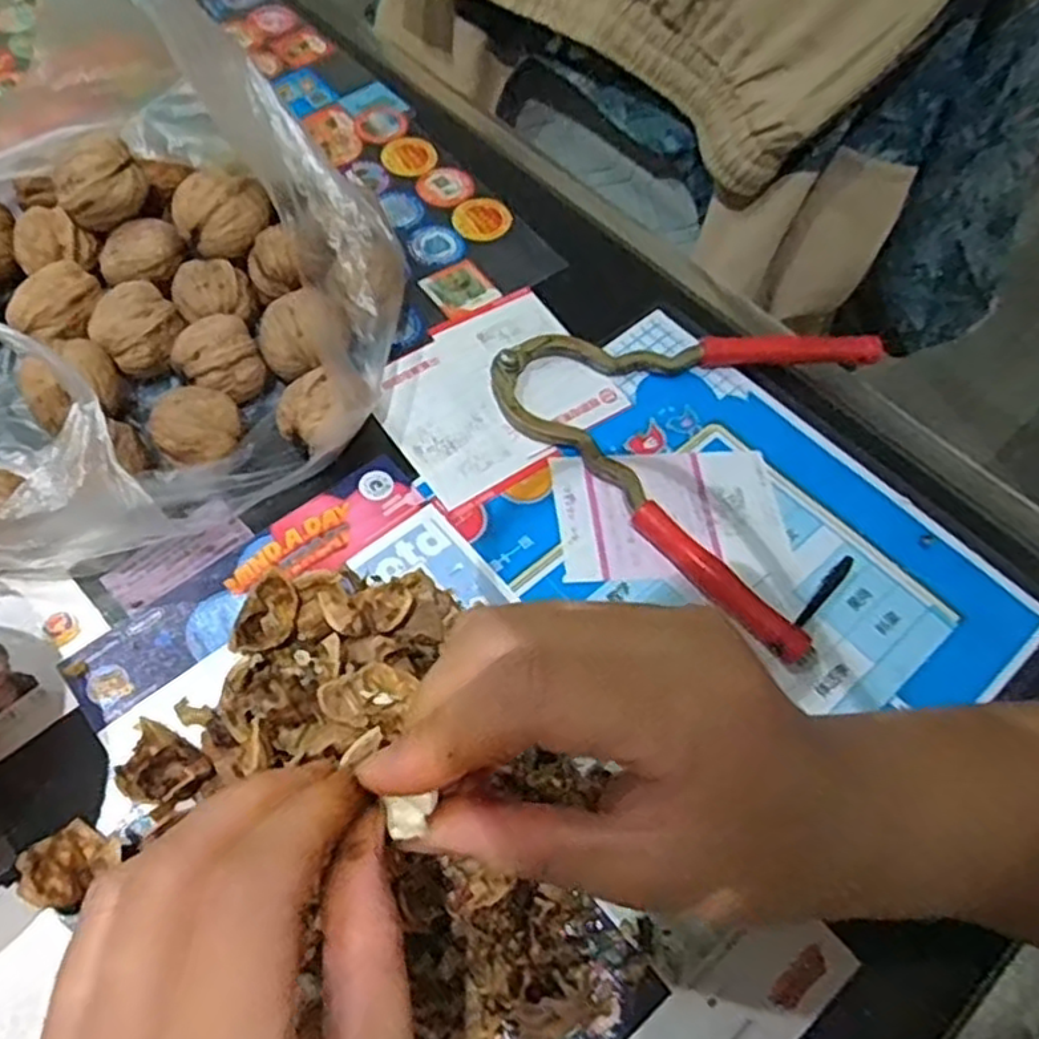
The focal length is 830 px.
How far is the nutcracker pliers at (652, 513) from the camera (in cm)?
36.7
